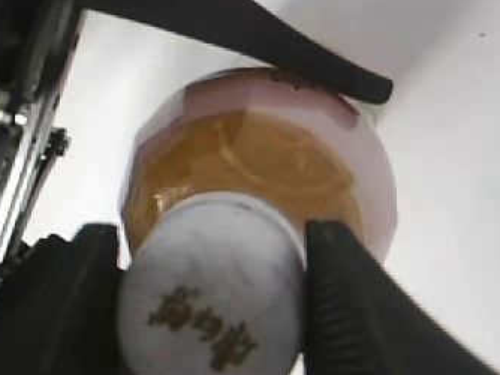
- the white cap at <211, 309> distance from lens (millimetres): 110
